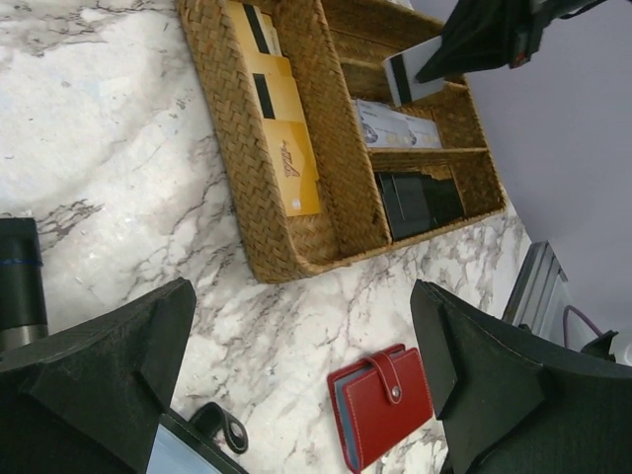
From the tips of the fingers, how far forward along the approach axis is the black tube at (23, 308), in cm?
Still 1.2 centimetres.
How far must I translate sideways so my jaws align with the black tube at (23, 308), in cm?
Probably 13.5 centimetres to the left.
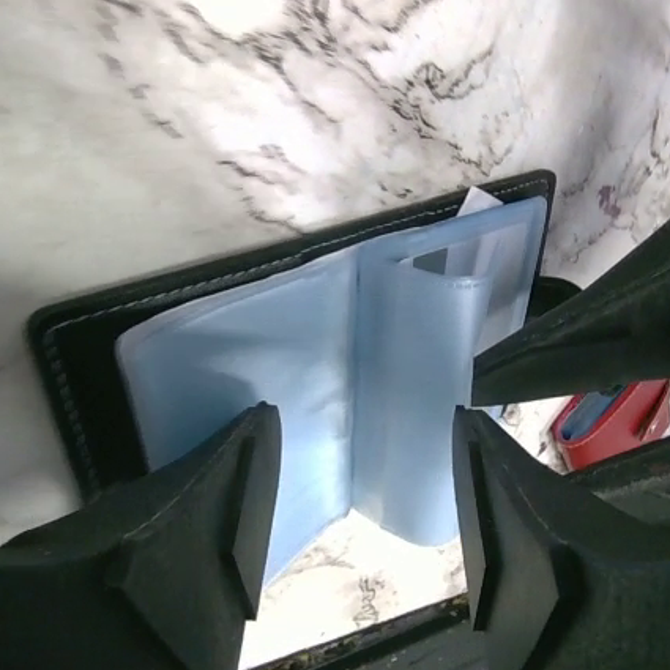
From the tips of the fingers, how far forward along the approach axis is the card holder at (341, 327), in cm?
Still 2.5 centimetres.
How far must I translate sideways so my jaws align with the red wallet at (634, 420), in cm?
Probably 13.5 centimetres to the right.
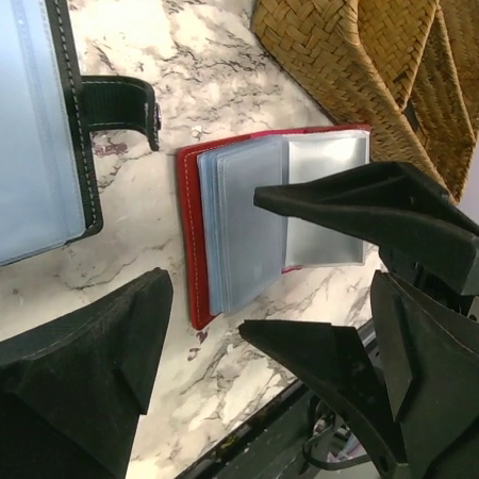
From the tips of the fingers, how far forward along the approach axis is the black wallet at (23, 112), in cm?
Still 4.0 centimetres.
How far must I translate sideways so my jaws align with the black wallet at (23, 112), in cm?
Probably 8.4 centimetres to the left.
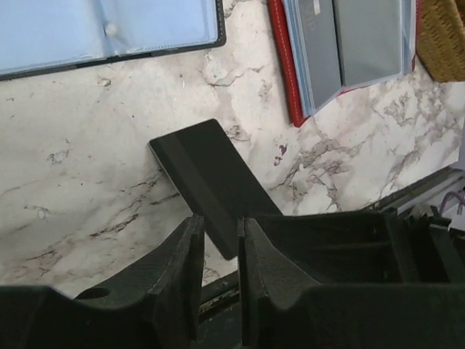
From the tips of the fingers, how far forward along the approach axis is the black wallet at (105, 9), in cm?
Still 9.4 centimetres.
How far must I translate sideways so my jaws align with the black wallet at (105, 9), in cm?
Probably 5.8 centimetres to the left.
